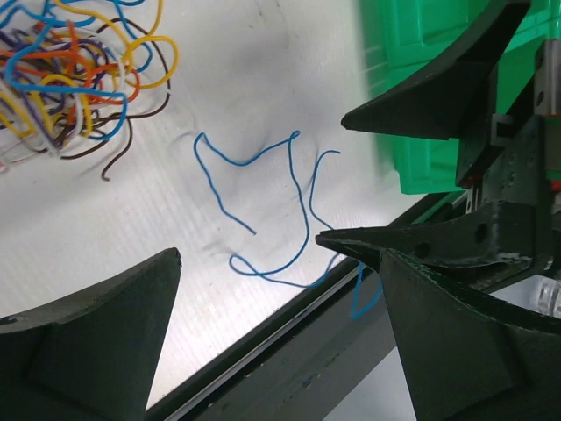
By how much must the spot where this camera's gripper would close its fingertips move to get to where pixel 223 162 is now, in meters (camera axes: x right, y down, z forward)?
(-0.042, -0.056, 0.101)

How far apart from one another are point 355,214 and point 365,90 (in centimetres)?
11.8

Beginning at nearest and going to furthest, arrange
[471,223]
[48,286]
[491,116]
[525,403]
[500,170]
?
[525,403] → [471,223] → [500,170] → [491,116] → [48,286]

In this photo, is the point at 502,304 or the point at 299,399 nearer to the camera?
the point at 502,304

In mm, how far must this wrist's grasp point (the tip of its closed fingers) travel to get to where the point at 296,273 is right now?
173

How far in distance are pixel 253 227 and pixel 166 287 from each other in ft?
0.489

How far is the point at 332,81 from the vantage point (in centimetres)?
29.3

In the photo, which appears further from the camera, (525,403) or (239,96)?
(239,96)

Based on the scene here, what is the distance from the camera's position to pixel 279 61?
25.9 centimetres

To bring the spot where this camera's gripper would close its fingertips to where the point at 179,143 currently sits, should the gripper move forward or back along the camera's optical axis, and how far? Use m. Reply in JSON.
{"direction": "forward", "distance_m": 0.079}

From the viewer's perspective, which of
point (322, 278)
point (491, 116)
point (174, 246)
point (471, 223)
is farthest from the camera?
point (322, 278)

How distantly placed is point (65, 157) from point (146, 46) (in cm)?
8.1

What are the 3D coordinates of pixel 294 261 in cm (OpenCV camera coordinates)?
(1.1, 4.2, 31.3)

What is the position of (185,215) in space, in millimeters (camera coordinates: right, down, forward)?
(-69, 0, 242)

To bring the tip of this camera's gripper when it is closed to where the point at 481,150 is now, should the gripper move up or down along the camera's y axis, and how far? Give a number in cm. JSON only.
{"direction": "up", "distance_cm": 5.2}

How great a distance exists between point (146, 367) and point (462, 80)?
20.5cm

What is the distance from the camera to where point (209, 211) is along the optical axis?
0.253 metres

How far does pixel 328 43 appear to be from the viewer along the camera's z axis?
0.281 metres

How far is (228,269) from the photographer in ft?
0.897

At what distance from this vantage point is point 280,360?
329mm

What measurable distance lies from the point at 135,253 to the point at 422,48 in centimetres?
27.0

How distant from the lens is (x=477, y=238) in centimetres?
12.6

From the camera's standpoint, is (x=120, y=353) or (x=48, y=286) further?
(x=48, y=286)

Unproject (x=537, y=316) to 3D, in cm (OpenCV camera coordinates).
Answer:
(5.7, 2.3, 7.7)

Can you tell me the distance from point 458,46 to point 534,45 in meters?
0.240

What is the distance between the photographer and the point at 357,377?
40.5 cm

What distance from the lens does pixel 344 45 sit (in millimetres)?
292
